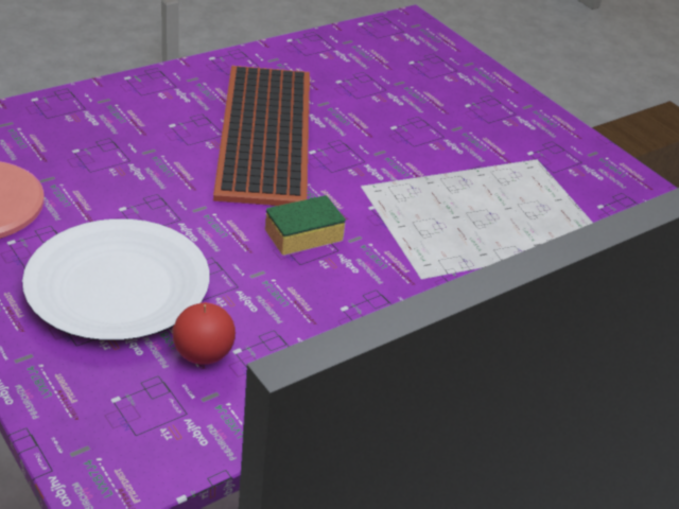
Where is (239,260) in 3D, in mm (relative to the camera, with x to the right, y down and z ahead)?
(-130, 8, 1339)

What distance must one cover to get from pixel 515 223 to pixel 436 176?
14.5 centimetres

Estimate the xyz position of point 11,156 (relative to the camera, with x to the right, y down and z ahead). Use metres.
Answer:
(-0.465, -0.139, 1.464)

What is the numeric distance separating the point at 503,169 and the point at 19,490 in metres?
1.099

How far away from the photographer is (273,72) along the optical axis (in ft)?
5.519

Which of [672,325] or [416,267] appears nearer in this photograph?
[672,325]

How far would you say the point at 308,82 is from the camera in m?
1.676

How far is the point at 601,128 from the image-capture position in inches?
108.29

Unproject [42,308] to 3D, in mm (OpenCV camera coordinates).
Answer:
(-347, 63, 1210)

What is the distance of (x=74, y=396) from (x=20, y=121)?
0.562 m

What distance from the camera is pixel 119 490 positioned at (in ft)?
3.433

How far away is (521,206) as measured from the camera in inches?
58.78

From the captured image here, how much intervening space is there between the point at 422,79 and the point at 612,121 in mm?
1201

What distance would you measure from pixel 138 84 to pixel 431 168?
1.610 feet

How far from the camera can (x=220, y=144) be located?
4.976 feet

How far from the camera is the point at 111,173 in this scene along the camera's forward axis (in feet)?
4.779

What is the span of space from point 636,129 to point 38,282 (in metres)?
1.949

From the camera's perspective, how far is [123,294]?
1.263 m

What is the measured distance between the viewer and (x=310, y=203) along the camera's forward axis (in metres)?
1.386
